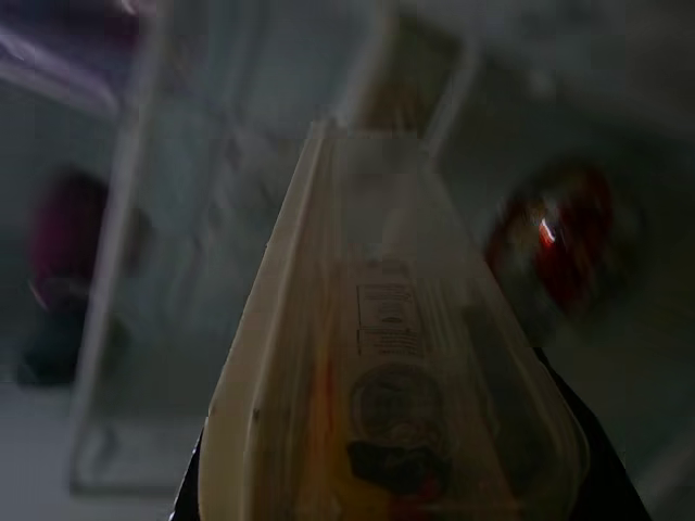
Prompt: Which is further into the scene, the surface at column 573, row 402 or the surface at column 200, row 239?
(A) the surface at column 200, row 239
(B) the surface at column 573, row 402
Response: (A)

Prompt: Camera-to-surface at column 608, row 449 range?
(A) 18 millimetres
(B) 34 millimetres
(C) 63 millimetres
Response: (C)

Prompt: What's the depth of the surface at column 576, row 418 in this frame?
(A) 65 millimetres
(B) 107 millimetres
Response: (A)

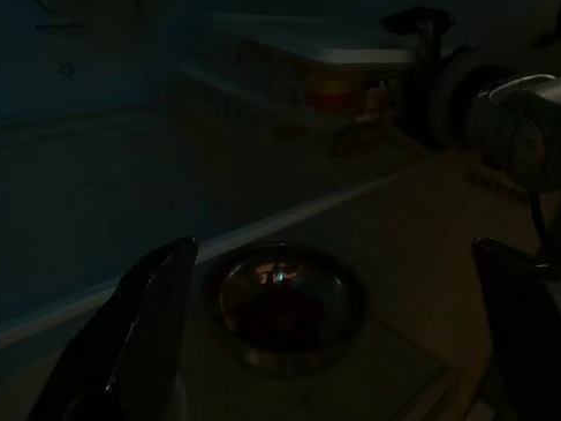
Prompt: Which is further into the scene, the surface at column 547, row 145 or the surface at column 455, row 378?
(A) the surface at column 547, row 145
(B) the surface at column 455, row 378
Response: (B)

Prompt: Camera-to-surface at column 384, row 418 range?
(A) 293 millimetres
(B) 459 millimetres
Response: (B)

Prompt: What's the depth of the surface at column 437, row 389 in this frame?
(A) 100 millimetres
(B) 486 millimetres
(C) 170 millimetres
(D) 287 millimetres
Response: (B)

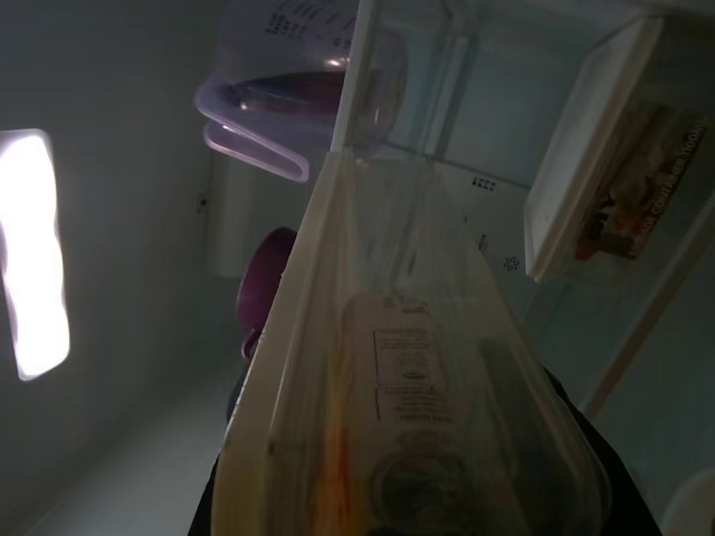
Prompt: Camera-to-surface at column 453, row 412 range?
(A) 313 millimetres
(B) 152 millimetres
(C) 36 millimetres
(D) 74 millimetres
Response: (D)

Prompt: What's the depth of the surface at column 445, row 468 in this frame?
(A) 68 millimetres
(B) 34 millimetres
(C) 17 millimetres
(D) 8 millimetres
Response: (A)

